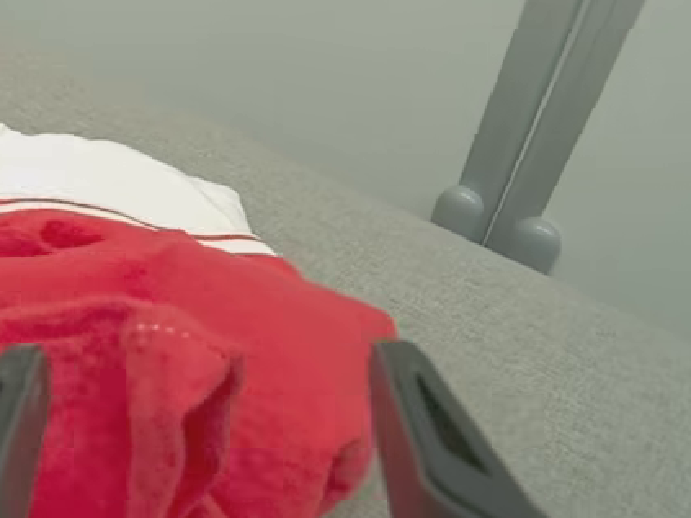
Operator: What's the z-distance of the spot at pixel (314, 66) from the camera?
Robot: 72.2 centimeters
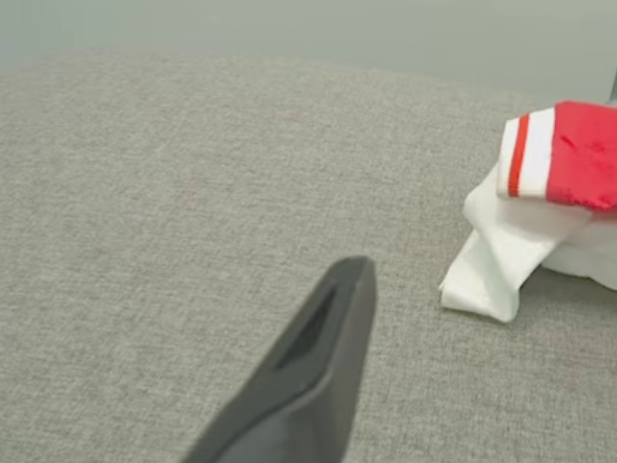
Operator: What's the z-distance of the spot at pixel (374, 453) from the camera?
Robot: 19.8 centimeters
